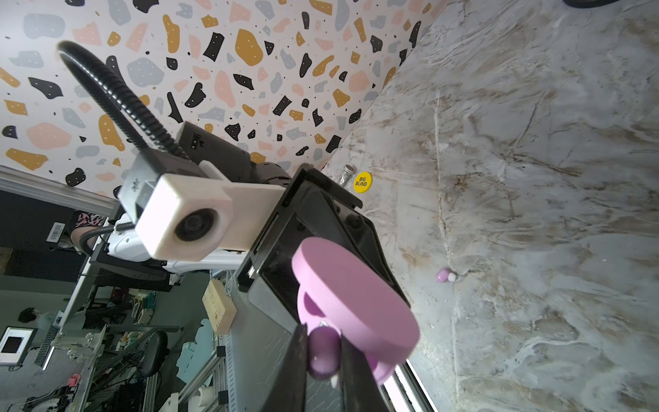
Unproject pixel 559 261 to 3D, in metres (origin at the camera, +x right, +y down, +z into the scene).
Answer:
(0.286, 0.065, 0.280)

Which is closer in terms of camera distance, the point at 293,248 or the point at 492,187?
the point at 293,248

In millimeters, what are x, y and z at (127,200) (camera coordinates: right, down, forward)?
(-94, -2, 109)

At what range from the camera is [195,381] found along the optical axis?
2.419 feet

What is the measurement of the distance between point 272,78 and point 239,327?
66.9 centimetres

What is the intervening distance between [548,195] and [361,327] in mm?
369

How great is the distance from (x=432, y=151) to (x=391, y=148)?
9.7 cm

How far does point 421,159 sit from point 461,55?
221mm

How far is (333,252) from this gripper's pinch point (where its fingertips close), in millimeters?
32

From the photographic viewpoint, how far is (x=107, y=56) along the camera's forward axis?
443 mm

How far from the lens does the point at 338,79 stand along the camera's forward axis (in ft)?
2.044

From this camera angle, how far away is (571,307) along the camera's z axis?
261mm

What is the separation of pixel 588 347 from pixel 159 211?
1.329 feet

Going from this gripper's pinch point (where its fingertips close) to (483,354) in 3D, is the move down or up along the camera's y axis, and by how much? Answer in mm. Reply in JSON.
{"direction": "down", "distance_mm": 132}

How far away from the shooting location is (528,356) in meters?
0.272

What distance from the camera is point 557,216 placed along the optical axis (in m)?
0.294

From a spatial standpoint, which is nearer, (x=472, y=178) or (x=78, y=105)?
(x=472, y=178)

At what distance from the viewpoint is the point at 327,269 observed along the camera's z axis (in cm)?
9.4

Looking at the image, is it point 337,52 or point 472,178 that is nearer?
point 472,178

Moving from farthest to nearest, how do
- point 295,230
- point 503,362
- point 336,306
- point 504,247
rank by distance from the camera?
1. point 504,247
2. point 503,362
3. point 295,230
4. point 336,306

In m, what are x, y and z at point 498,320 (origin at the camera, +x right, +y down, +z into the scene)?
(0.228, 0.142, 0.301)

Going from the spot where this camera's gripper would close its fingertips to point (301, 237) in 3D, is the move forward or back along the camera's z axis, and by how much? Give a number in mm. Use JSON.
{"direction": "forward", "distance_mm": 63}

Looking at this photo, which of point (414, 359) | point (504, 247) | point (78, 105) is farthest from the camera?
point (78, 105)

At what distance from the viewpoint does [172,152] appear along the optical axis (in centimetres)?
13.4

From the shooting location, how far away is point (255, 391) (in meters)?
0.566

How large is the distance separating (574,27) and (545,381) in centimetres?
46.5

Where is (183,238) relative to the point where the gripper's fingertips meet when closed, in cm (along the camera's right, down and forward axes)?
(-6.6, -3.6, 1.1)
